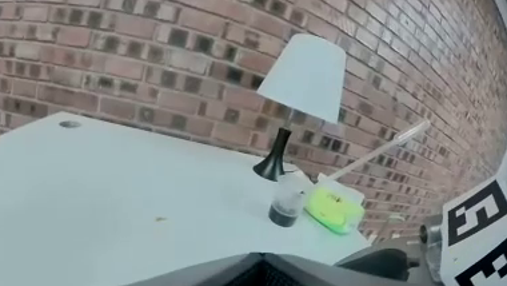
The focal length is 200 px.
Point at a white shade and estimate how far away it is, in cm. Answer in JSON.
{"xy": [306, 80], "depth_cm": 40.5}
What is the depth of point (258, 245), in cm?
27.9
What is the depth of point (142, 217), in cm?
24.9
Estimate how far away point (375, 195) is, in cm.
95.4
